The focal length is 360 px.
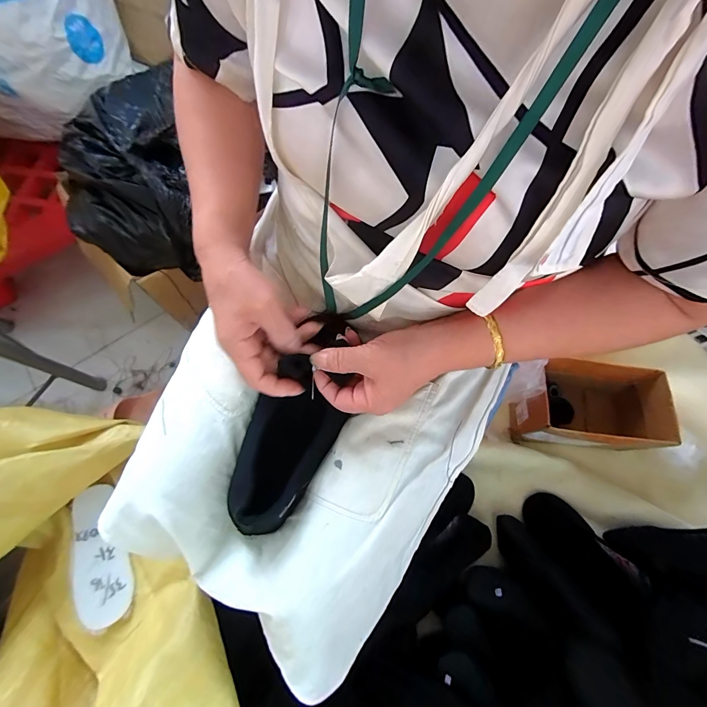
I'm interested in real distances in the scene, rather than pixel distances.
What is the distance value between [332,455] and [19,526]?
1.553 ft

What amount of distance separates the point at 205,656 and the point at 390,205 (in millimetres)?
565

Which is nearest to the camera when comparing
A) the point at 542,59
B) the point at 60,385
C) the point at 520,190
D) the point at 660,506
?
the point at 542,59

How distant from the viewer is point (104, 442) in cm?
55.5

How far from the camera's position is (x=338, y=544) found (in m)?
0.318

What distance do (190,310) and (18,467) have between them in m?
0.339

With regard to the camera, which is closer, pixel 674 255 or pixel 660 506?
pixel 674 255

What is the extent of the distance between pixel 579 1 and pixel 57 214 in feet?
3.517

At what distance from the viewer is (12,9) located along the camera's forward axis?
653 millimetres

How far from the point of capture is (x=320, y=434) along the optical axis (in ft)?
1.173

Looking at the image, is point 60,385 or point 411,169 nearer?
point 411,169

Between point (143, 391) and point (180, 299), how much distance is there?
300 millimetres

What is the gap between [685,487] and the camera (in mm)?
676

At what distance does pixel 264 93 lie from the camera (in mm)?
224

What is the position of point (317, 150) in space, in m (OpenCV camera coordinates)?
(-0.023, -0.131, 0.233)

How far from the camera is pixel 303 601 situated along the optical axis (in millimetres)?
306

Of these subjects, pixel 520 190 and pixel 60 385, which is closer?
pixel 520 190

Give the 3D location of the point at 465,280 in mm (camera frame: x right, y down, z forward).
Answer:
(84, -55, 272)

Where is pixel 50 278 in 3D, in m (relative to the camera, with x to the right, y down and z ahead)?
(-0.768, -0.190, 0.913)

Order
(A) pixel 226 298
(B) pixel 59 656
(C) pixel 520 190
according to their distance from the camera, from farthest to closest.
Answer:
(B) pixel 59 656, (A) pixel 226 298, (C) pixel 520 190

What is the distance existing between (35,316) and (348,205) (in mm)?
1004

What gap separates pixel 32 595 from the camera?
564 mm

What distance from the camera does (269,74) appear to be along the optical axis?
0.709ft
